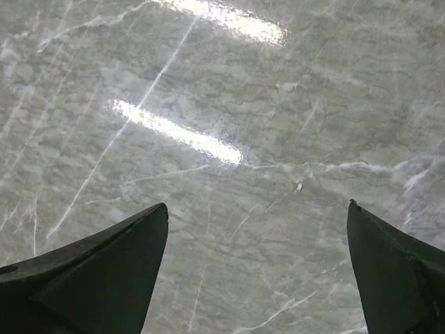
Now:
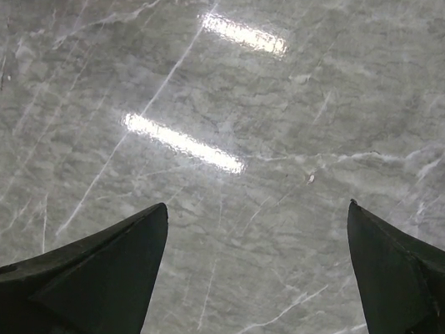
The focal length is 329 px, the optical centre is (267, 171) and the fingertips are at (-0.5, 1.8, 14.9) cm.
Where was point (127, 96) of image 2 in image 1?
[113, 101]
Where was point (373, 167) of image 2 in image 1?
[361, 177]
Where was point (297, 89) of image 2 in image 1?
[285, 97]
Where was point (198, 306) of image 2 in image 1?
[188, 310]
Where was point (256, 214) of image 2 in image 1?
[244, 221]
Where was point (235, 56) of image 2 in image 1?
[221, 62]
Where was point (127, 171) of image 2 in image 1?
[115, 176]
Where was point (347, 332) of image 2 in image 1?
out of view
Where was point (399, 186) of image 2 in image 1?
[387, 196]
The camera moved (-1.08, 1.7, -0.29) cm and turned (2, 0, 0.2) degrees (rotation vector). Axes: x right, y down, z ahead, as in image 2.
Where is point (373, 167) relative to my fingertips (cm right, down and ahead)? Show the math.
Same point in image 1: (361, 177)
Lens distortion: small
Corrected for the turn = (361, 177) rotated by (-2, 0, -0.2) degrees = (361, 188)
Parallax in y = 188 - 167 = 21 px
Pixels from centre = 188 - 171 = 17 px
Depth = (focal length * move down - pixels from centre * move ahead) / parallax = (329 * 1.7 - 17 * (-0.29)) / 21 = (559.3 - (-4.93)) / 21 = 564.23 / 21 = 26.9 cm
Right of the camera = (x - centre x) * depth / focal length = (373 - 267) * 26.9 / 329 = 8.7 cm
Down from the camera = (y - centre y) * depth / focal length = (167 - 171) * 26.9 / 329 = -0.3 cm
From the fingertips = (right, down, depth) - fingertips = (8.7, -0.3, 26.9) - (-0.5, 1.8, 14.9) = (9.2, -2.1, 12.0) cm
Would closing now pinch that exact spot? no
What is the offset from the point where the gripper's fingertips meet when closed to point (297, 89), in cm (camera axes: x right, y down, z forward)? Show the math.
Same point in image 1: (285, 97)
Lens distortion: small
Corrected for the turn = (285, 97) rotated by (-2, 0, -0.2) degrees = (285, 109)
Parallax in y = 109 - 89 = 20 px
Pixels from centre = 109 - 171 = -62 px
Depth = (focal length * move down - pixels from centre * move ahead) / parallax = (329 * 1.7 - (-62) * (-0.29)) / 20 = (559.3 - 17.98) / 20 = 541.32 / 20 = 27.1 cm
Right of the camera = (x - centre x) * depth / focal length = (297 - 267) * 27.1 / 329 = 2.5 cm
Down from the camera = (y - centre y) * depth / focal length = (89 - 171) * 27.1 / 329 = -6.8 cm
From the fingertips = (right, down, depth) - fingertips = (2.5, -6.8, 27.1) - (-0.5, 1.8, 14.9) = (3.0, -8.6, 12.2) cm
Would closing now pinch that exact spot? no
